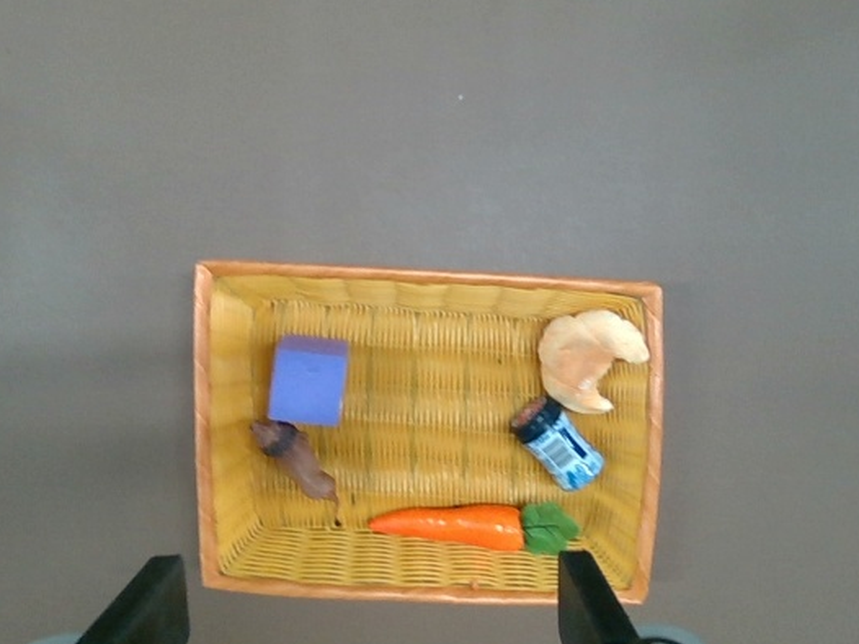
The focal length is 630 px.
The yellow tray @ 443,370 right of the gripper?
yep
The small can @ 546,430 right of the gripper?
yep
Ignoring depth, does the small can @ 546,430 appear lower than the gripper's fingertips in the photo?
nope
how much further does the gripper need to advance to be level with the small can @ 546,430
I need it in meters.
approx. 0.386 m
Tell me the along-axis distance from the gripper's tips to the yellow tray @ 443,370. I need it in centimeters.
approx. 43.0 cm
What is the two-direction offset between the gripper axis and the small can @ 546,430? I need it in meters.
right by 0.128 m and down by 0.073 m
